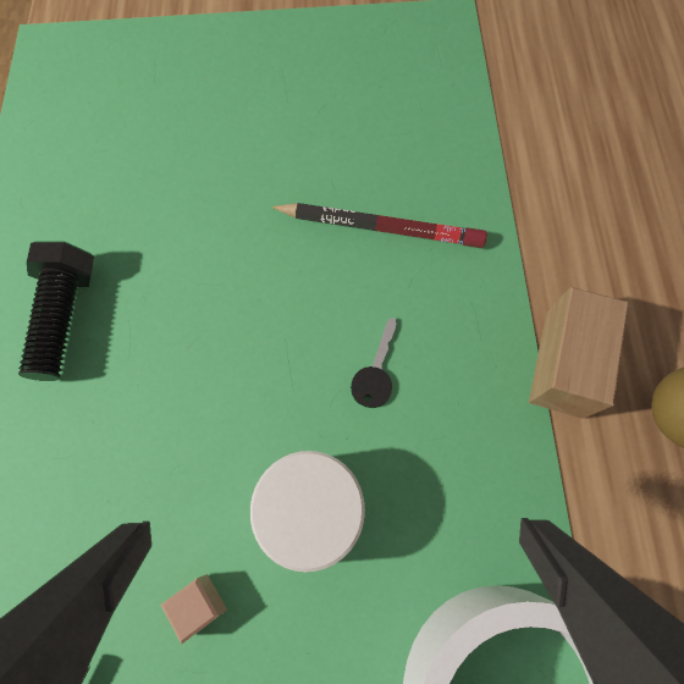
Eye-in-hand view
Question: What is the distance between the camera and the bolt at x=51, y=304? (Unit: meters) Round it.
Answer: 0.27m.

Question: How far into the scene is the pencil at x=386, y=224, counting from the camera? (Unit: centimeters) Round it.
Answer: 30cm.

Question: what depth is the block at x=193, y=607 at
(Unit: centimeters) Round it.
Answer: 22cm.

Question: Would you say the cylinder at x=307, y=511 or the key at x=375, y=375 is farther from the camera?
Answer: The key.

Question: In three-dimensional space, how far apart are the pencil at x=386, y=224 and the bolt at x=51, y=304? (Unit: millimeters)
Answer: 189mm.

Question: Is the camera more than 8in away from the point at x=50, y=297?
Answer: Yes.

